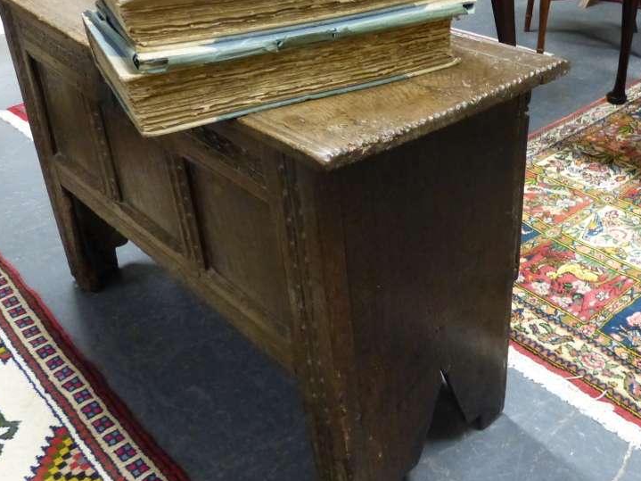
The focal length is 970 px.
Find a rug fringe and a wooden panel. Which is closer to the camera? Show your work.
Rug fringe: pixel (626, 429), depth: about 172.2 cm
Wooden panel: pixel (239, 239), depth: about 147.4 cm
Depths: 147.4 < 172.2
Closer to the camera: wooden panel
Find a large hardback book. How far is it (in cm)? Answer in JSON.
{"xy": [275, 37], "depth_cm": 123.4}
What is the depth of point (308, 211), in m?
1.286
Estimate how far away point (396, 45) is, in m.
1.331
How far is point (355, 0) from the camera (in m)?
1.273
